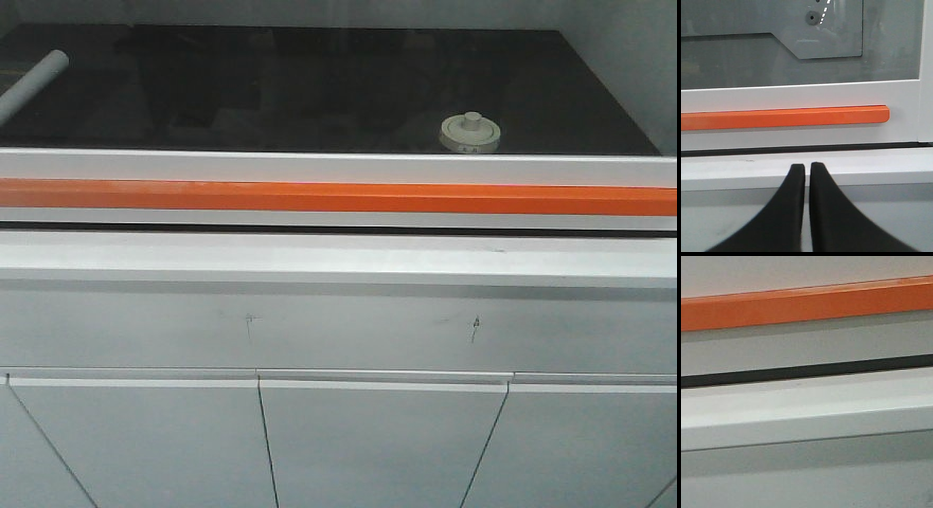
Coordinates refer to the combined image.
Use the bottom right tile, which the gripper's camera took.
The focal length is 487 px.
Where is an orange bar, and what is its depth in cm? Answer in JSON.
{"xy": [759, 306], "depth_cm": 36.0}
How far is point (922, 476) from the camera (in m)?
0.39
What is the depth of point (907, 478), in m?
0.39
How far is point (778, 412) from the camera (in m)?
0.36
